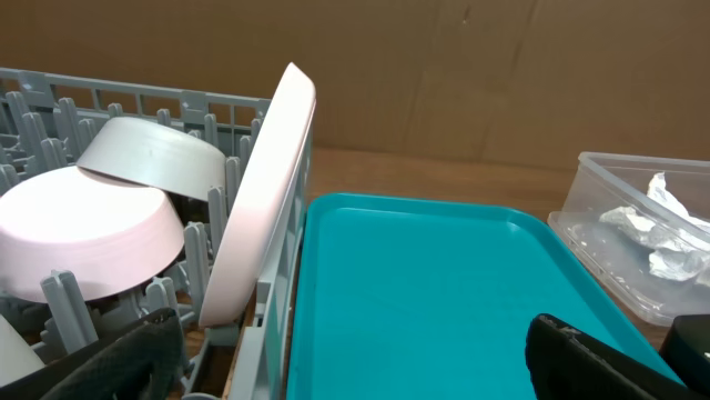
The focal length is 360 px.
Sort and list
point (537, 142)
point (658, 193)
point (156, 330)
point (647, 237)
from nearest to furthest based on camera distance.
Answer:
1. point (156, 330)
2. point (647, 237)
3. point (658, 193)
4. point (537, 142)

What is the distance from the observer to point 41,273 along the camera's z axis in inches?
8.34

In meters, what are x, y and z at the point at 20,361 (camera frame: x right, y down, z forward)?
(-0.159, 0.076, 0.170)

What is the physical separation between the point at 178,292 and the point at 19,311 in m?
0.10

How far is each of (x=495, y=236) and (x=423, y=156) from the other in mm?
236

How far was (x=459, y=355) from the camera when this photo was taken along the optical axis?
11.35 inches

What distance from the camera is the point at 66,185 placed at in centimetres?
24.8

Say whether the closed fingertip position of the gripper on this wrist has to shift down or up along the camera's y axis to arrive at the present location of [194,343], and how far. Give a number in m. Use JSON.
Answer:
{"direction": "down", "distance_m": 0.070}

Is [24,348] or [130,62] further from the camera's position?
[130,62]

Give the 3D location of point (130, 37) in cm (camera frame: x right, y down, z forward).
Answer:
(-32.0, -23.2, 50.5)

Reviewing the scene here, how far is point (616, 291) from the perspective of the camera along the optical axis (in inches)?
14.90

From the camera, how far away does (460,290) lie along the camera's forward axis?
352 millimetres

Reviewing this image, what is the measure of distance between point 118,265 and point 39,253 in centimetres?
4.0

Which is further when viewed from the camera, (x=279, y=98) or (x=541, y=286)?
(x=541, y=286)

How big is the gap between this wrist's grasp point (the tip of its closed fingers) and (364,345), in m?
0.20

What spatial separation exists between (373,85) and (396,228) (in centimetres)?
25.3

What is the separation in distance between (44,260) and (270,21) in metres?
0.42

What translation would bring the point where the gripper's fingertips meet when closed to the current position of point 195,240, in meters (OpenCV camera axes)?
(-0.102, -0.008, 0.136)

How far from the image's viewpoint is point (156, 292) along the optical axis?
18.6 cm

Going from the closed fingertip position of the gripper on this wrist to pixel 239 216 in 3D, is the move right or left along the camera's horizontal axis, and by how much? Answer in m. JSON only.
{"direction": "left", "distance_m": 0.055}

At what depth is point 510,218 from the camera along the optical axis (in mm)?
471

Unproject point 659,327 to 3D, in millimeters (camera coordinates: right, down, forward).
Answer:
(296, 123, 348)

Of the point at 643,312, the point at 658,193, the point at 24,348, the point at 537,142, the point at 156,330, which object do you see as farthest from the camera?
the point at 537,142

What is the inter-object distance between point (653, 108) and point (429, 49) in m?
0.42

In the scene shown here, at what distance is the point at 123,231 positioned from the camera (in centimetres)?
22.9

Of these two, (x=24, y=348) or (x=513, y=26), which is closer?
(x=24, y=348)

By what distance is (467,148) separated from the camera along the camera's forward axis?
63.5 centimetres
